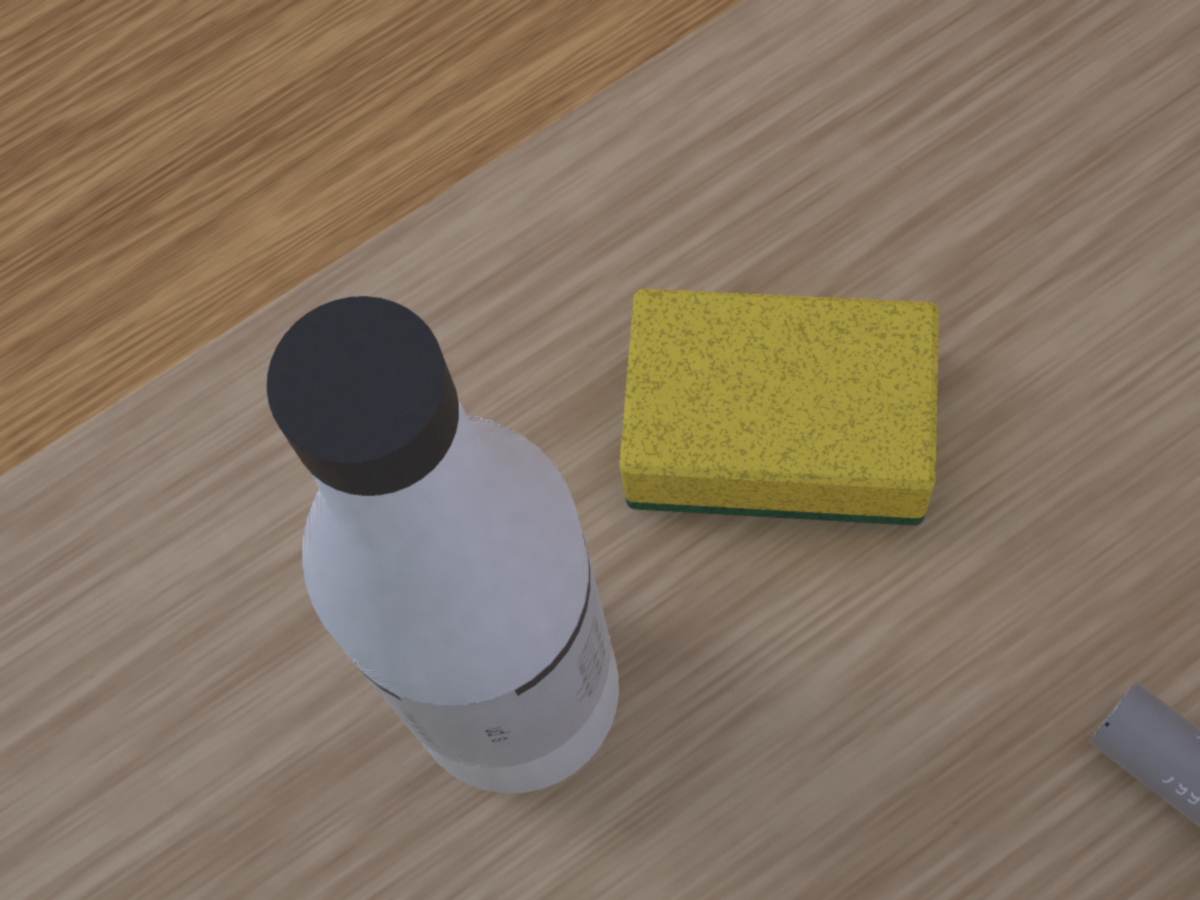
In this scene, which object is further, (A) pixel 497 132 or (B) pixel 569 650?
(A) pixel 497 132

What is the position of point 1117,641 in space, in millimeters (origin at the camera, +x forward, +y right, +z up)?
(512, 145, -54)

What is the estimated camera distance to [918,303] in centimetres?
51.5

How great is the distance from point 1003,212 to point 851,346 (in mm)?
85

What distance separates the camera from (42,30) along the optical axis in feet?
4.360

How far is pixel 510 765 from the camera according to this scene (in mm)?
470

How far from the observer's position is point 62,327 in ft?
4.081

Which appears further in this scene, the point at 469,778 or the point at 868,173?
the point at 868,173

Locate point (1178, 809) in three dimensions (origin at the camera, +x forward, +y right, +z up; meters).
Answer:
(0.485, 0.154, -0.096)

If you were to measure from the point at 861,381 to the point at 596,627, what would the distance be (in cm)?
11.9

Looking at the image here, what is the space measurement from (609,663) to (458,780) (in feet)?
0.212

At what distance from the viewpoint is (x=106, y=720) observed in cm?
52.4

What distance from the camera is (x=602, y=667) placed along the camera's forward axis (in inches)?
18.23

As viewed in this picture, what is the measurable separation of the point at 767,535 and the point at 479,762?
11.6 centimetres

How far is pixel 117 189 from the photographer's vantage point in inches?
50.33

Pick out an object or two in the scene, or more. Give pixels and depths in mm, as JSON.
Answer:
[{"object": "bottle", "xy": [443, 552], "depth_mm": 347}]

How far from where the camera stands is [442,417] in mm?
305

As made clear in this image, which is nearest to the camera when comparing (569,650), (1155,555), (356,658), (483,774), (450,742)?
(356,658)
